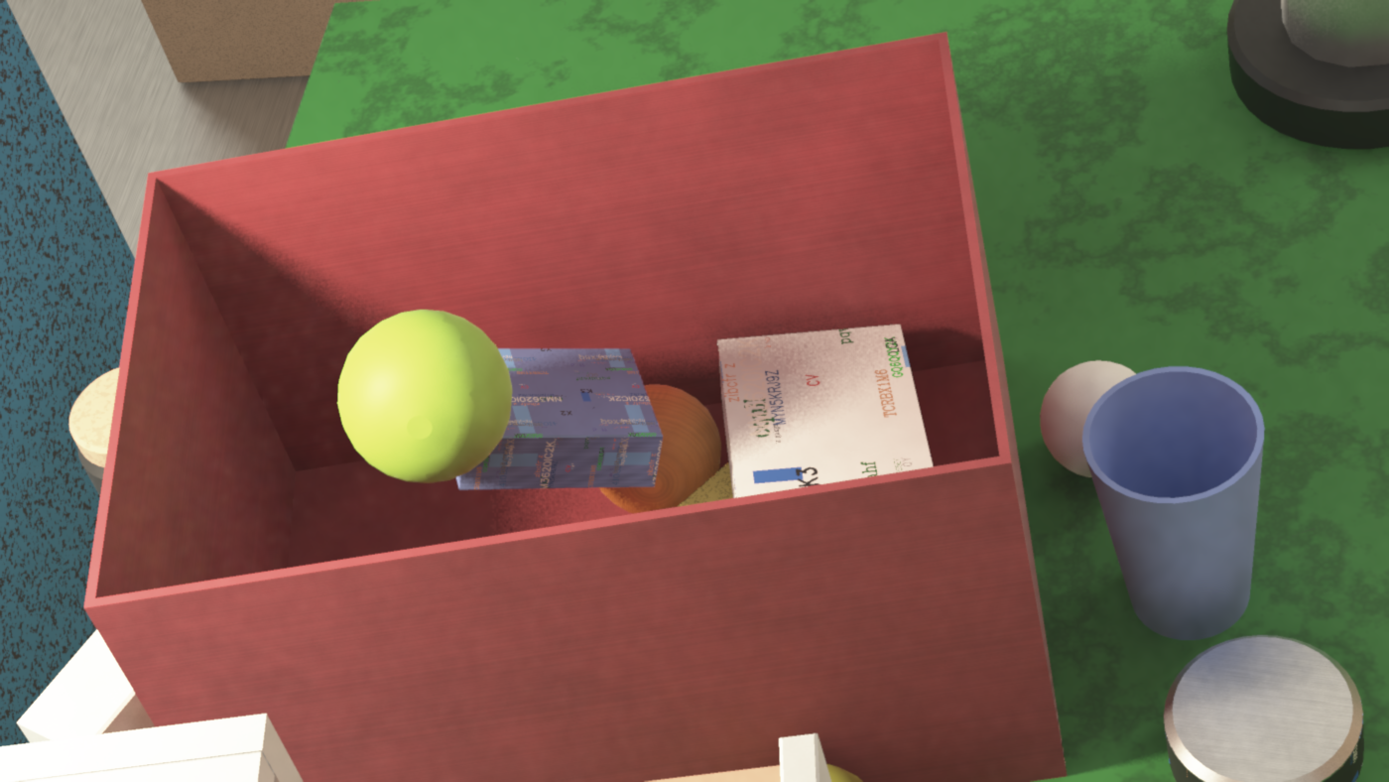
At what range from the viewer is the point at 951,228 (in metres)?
1.331

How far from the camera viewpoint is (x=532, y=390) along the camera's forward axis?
128.7cm

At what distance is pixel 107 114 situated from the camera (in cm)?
315.0

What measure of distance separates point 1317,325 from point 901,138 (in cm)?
24.9

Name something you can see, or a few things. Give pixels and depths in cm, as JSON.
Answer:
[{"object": "box", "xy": [572, 424], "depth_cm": 126.9}]

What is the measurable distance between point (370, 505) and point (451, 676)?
276 millimetres

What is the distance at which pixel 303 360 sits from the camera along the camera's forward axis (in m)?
1.384

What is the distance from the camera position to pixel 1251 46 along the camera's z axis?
147.0 cm

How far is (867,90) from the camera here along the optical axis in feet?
4.148

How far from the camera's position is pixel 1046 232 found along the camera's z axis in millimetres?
1457

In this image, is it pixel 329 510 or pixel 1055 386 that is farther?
pixel 329 510

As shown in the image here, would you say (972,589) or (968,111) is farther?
(968,111)

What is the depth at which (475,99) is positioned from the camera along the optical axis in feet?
5.326

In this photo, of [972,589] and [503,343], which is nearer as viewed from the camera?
[972,589]

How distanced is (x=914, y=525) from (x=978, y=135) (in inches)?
18.49

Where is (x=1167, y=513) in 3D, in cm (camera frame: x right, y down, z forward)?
(20.4, 5.3, 118.1)

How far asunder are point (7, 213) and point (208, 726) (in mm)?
960

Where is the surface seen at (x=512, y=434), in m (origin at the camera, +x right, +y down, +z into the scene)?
(-0.083, 0.020, 1.255)
